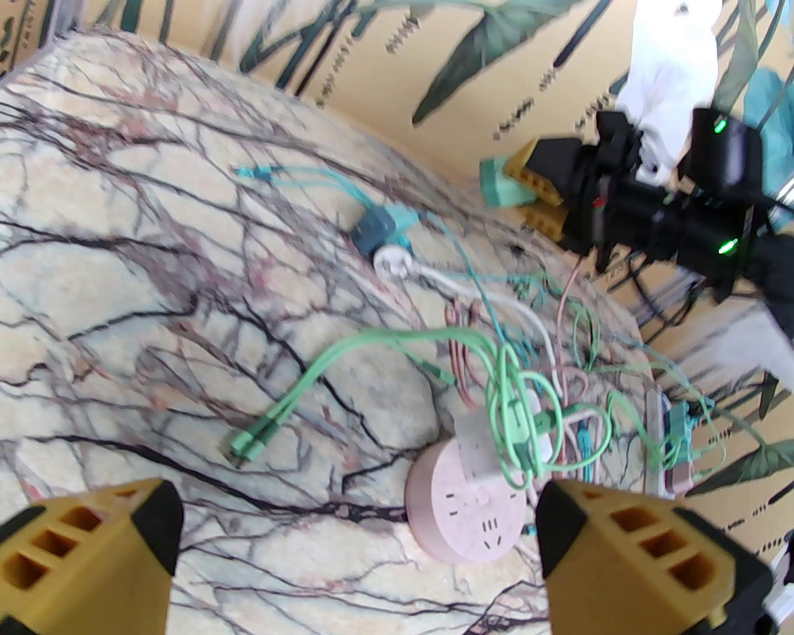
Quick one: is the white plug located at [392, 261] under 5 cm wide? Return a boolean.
true
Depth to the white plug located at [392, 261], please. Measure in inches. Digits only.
14.0
